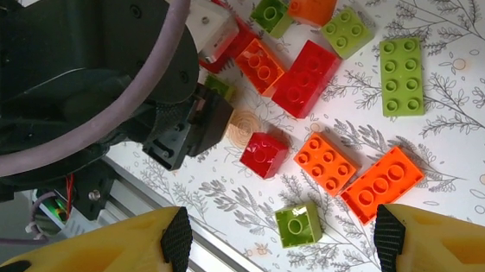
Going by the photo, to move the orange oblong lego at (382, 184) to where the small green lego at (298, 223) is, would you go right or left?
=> Left.
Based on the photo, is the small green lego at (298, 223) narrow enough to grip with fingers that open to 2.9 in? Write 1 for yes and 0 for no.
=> 1
